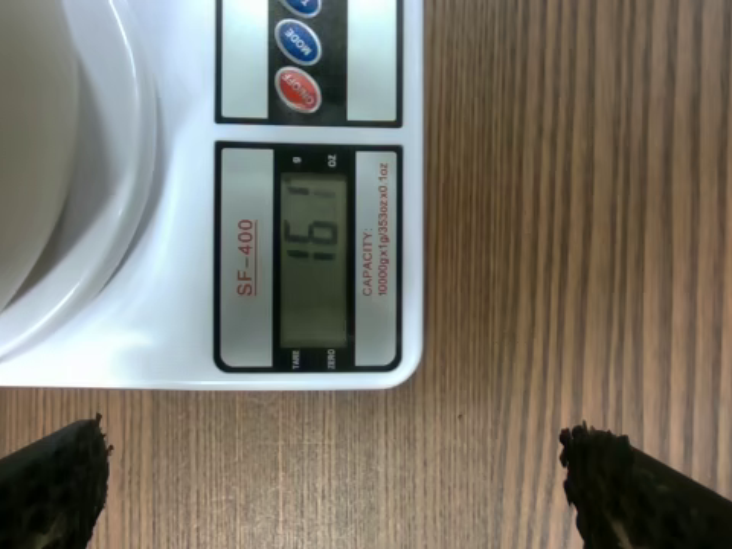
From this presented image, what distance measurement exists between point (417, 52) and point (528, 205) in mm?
60

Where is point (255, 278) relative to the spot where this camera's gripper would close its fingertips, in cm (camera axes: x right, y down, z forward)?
(-2.9, -3.3, 5.0)

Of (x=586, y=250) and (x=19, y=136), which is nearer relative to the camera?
(x=19, y=136)

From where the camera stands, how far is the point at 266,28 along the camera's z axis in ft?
0.477

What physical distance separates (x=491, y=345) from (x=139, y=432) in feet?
0.403

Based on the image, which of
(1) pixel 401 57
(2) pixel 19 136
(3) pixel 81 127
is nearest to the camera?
(2) pixel 19 136

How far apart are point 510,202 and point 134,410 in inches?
5.69

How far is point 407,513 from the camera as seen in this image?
0.542 ft

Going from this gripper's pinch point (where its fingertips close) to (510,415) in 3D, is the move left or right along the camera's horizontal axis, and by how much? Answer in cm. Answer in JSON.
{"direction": "right", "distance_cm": 5.2}

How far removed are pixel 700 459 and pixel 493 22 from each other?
15.9cm

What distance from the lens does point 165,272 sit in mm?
143

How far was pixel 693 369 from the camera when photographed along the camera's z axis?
0.164 m

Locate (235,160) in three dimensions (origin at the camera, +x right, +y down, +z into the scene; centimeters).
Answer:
(-3.8, -3.3, 14.4)

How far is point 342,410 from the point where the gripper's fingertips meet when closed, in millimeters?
71

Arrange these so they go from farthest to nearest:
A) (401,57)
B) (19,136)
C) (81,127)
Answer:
(401,57), (81,127), (19,136)

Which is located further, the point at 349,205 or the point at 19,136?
the point at 349,205

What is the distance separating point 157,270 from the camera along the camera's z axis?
5.63 inches

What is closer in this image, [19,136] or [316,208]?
[19,136]

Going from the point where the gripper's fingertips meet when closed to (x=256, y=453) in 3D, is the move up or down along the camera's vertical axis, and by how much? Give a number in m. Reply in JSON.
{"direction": "down", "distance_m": 0.027}

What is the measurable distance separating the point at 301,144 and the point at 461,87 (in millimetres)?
58

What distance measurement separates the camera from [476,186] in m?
0.165

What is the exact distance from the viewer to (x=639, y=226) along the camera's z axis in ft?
0.539

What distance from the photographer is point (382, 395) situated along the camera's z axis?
16.5 centimetres

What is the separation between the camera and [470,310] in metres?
0.165

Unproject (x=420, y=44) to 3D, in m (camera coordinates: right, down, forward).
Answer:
(0.016, -0.070, 0.151)

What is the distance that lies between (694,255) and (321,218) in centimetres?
12.2

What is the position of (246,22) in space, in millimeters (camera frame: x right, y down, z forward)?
(-36, -75, 145)
